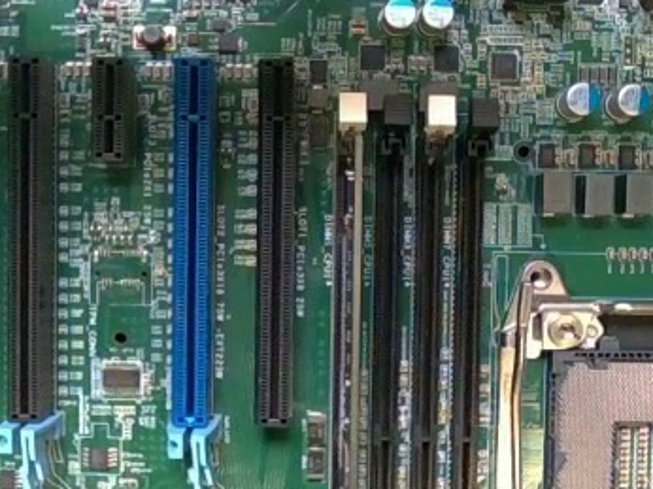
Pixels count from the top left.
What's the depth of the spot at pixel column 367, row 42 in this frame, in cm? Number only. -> 19
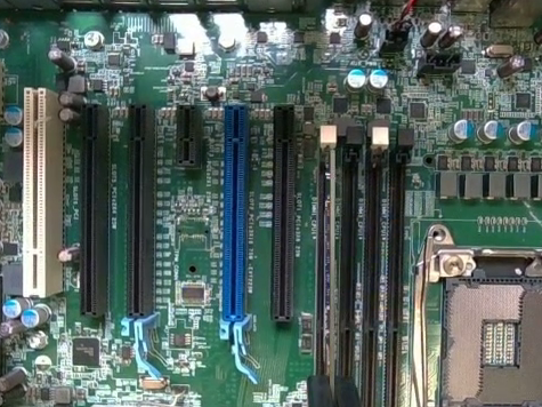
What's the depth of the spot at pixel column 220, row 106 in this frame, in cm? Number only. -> 20
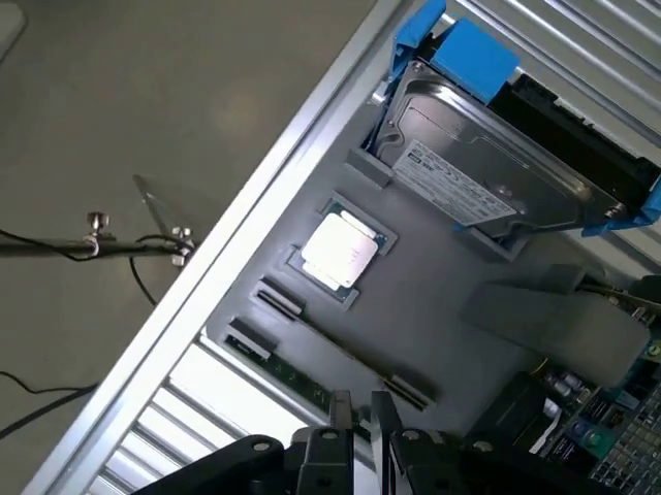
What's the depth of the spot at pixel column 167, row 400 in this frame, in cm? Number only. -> 30
